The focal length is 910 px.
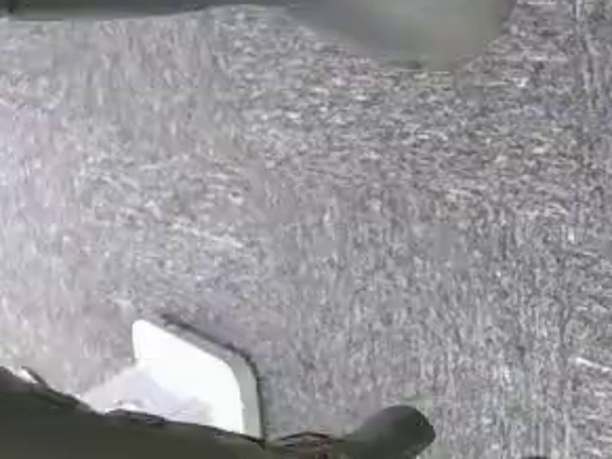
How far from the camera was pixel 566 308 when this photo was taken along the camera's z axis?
811 millimetres

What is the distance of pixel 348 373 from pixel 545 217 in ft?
1.315

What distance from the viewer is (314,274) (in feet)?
3.691

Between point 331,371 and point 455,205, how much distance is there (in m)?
0.342

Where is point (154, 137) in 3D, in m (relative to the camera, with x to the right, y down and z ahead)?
(-0.198, -0.124, 1.354)

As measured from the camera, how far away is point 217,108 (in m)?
1.206

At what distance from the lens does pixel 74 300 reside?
68.04 inches

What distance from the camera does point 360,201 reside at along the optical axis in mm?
1020

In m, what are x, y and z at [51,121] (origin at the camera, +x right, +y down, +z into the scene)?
(-0.393, -0.170, 1.613)

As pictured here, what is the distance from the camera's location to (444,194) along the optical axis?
0.906m

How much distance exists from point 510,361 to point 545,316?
7.5 centimetres

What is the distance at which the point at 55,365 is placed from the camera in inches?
74.57

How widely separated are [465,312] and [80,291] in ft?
3.099

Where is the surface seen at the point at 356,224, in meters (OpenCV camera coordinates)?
(0.060, -0.005, 1.035)

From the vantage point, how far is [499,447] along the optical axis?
3.056 feet

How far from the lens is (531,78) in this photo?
30.96 inches
